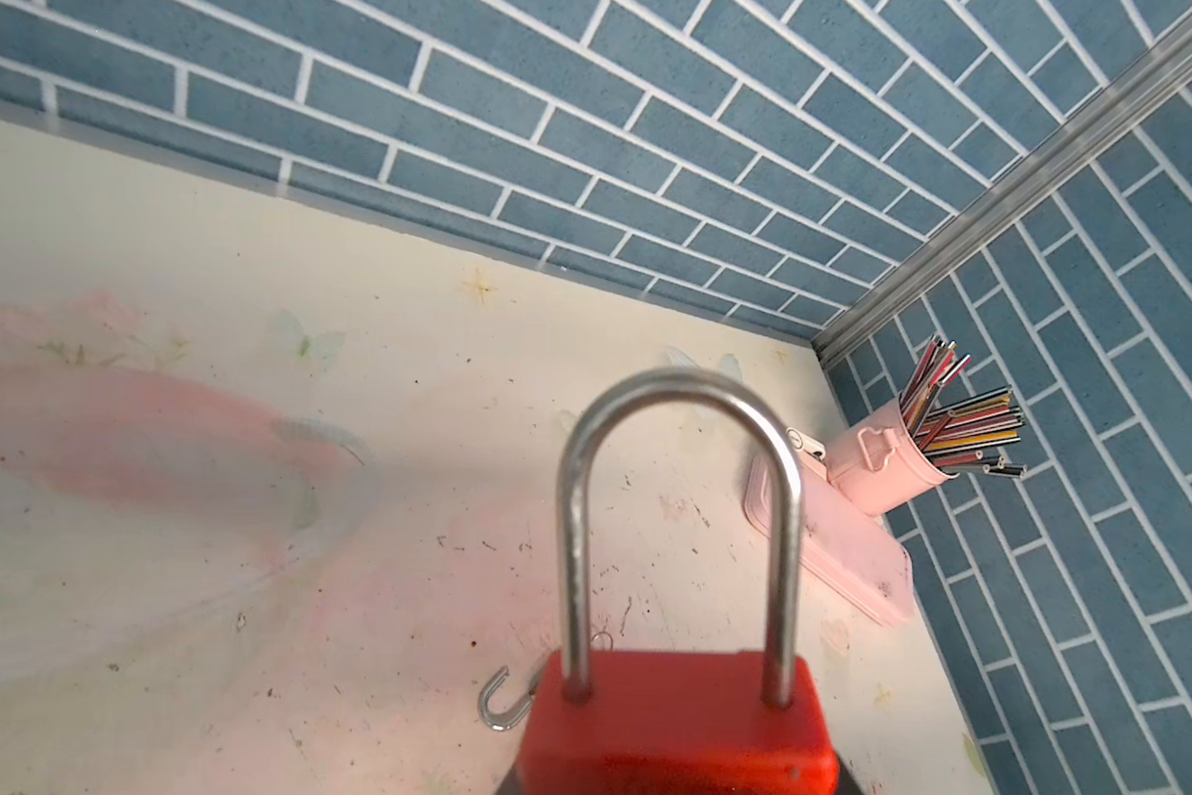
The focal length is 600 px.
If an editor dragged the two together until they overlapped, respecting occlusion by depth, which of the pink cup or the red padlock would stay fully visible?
The red padlock.
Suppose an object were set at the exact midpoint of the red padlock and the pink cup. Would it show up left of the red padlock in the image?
No.
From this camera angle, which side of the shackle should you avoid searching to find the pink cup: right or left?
Left.
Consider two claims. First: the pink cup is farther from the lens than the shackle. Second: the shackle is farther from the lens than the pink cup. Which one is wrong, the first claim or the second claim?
The second claim.
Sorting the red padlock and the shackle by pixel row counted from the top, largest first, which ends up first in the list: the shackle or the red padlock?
The red padlock.
